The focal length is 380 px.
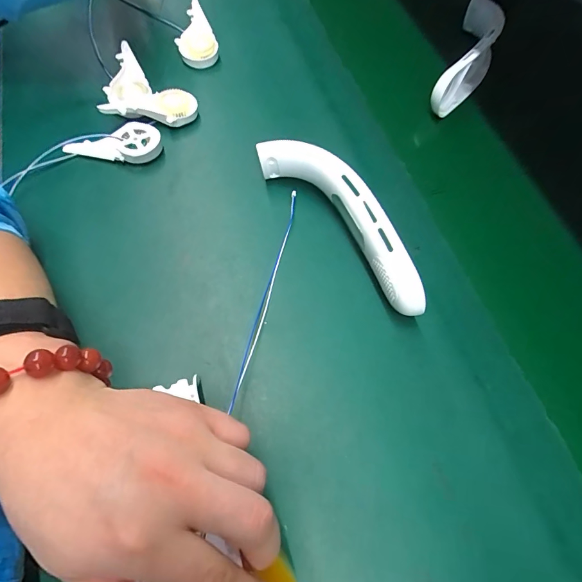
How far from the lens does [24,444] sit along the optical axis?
0.171m

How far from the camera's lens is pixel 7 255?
0.246 metres

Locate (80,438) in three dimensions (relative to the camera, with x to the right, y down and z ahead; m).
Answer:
(-0.098, 0.069, 0.175)

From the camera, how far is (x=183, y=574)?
0.156 m

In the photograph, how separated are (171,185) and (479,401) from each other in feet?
1.081

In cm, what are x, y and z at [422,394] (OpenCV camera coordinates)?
(10.2, 8.1, 29.3)

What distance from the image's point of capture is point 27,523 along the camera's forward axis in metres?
0.157

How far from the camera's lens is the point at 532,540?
0.798 feet

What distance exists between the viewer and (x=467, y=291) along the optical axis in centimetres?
33.0

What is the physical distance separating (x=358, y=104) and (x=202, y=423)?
1.176 feet

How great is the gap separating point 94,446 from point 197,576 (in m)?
0.072

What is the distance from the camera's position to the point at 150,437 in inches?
7.06

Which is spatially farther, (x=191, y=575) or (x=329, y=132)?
(x=329, y=132)

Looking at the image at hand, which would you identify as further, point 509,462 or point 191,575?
point 509,462

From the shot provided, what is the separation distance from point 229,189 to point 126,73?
7.26 inches

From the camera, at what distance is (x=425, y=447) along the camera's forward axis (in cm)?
27.4

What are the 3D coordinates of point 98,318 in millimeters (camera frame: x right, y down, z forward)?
(-157, 23, 308)

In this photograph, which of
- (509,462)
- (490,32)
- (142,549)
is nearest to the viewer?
(142,549)

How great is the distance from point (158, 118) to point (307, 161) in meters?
0.173

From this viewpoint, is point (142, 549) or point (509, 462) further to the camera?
point (509, 462)

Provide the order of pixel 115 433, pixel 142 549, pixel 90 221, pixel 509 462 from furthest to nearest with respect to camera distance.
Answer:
1. pixel 90 221
2. pixel 509 462
3. pixel 115 433
4. pixel 142 549

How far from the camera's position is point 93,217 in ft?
1.156

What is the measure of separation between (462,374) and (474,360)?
15mm
